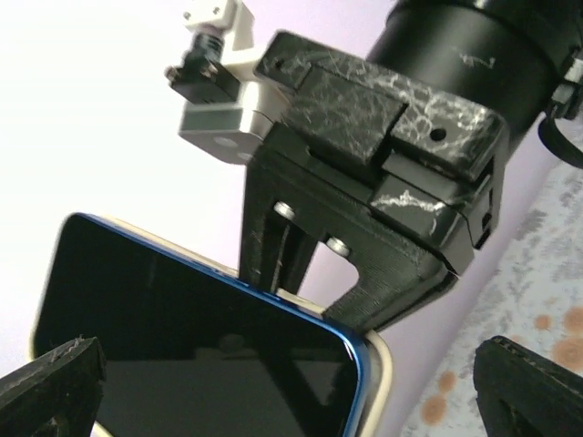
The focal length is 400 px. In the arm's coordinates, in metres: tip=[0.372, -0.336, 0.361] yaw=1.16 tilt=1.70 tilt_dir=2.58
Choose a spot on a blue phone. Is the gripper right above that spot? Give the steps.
Blue phone: at (231, 364)
Where the gripper would land: (341, 399)
Error right in the image ≈ -0.023 m
Error up in the image ≈ 0.020 m
Image right, in the arm's axes = (cos(yaw), sin(yaw)) = (cos(1.16), sin(1.16)) = (0.399, 0.917)
Image up, in the arm's axes = (-sin(yaw), cos(yaw)) = (-0.917, 0.399)
Move = error right × image right + error up × image up = -0.023 × (0.399, 0.917) + 0.020 × (-0.917, 0.399) = (-0.028, -0.013) m
New position = tip + move = (0.372, -0.336) + (-0.028, -0.013) = (0.344, -0.349) m
Length of the move = √((-0.028)² + (-0.013)²) = 0.031 m
Lined up (within 0.02 m)? 0.031 ≥ 0.02, so no
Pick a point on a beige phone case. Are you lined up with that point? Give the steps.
Beige phone case: at (376, 345)
Where the gripper would land: (341, 399)
Error right in the image ≈ 0.010 m
Error up in the image ≈ 0.020 m
Image right, in the arm's axes = (cos(yaw), sin(yaw)) = (cos(1.16), sin(1.16)) = (0.399, 0.917)
Image up, in the arm's axes = (-sin(yaw), cos(yaw)) = (-0.917, 0.399)
Move = error right × image right + error up × image up = 0.010 × (0.399, 0.917) + 0.020 × (-0.917, 0.399) = (-0.014, 0.017) m
New position = tip + move = (0.372, -0.336) + (-0.014, 0.017) = (0.358, -0.319) m
Length of the move = √((-0.014)² + 0.017²) = 0.022 m
Lined up (within 0.02 m)? 0.022 ≥ 0.02, so no
